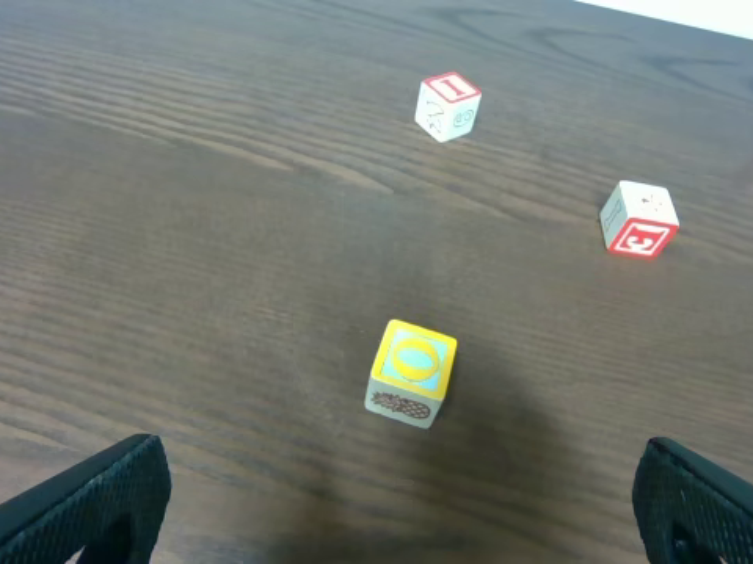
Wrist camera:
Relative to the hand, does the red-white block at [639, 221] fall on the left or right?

right

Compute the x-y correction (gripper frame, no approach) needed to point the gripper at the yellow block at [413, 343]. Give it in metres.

0.007 to the right, 0.042 down

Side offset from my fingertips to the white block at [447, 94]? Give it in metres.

0.032 to the right

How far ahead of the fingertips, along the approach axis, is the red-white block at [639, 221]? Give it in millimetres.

197

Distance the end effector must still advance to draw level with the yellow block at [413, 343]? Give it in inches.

4.1

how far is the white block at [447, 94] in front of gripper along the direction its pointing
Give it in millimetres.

276

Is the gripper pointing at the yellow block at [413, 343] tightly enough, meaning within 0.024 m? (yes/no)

no

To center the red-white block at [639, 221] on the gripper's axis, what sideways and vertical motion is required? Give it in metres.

0.134 to the right, 0.022 down

